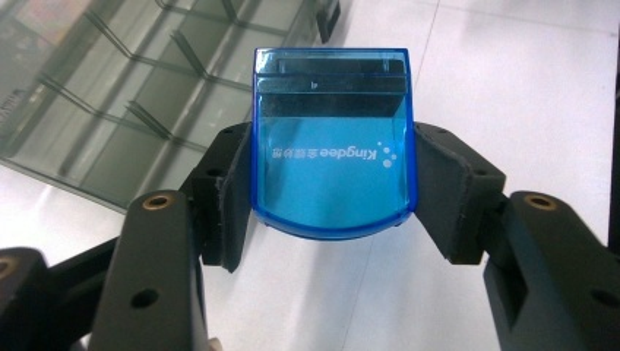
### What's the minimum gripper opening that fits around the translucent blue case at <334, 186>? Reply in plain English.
The translucent blue case at <334, 186> is approximately 51 millimeters in width.

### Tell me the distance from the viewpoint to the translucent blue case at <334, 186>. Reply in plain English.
The translucent blue case at <334, 186> sits 97 millimeters from the camera.

